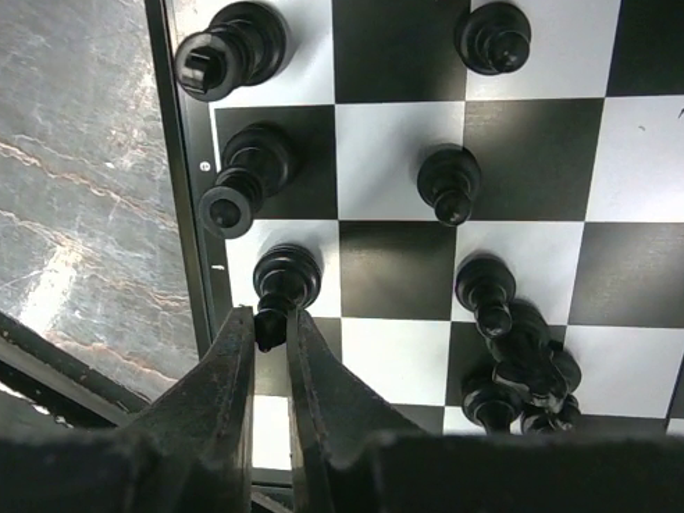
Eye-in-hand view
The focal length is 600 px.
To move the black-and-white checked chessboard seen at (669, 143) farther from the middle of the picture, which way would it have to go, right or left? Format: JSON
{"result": "right"}
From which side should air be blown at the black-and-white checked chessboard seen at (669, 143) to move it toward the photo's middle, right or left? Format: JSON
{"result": "right"}
